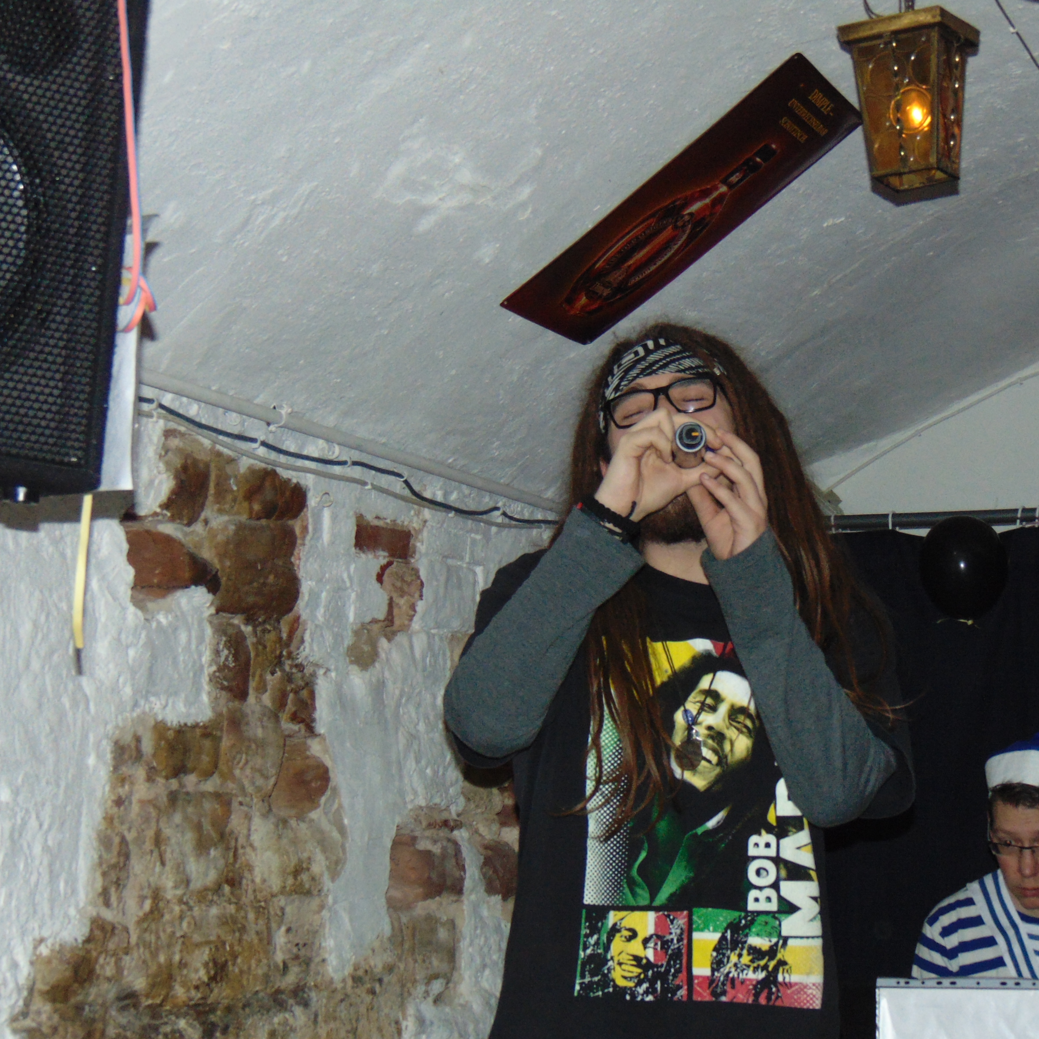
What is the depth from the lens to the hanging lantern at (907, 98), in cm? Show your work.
Opposite edges: (909, 10), (909, 191)
Physical size across the line of sight ≈ 23.8 cm
Size in pixels = 191 - 10 = 181 px
Focal length ≈ 2800 px
Distance from the camera = focal length * physical size / size in pixels = 2800 * 23.8 / 181 = 368.2 cm
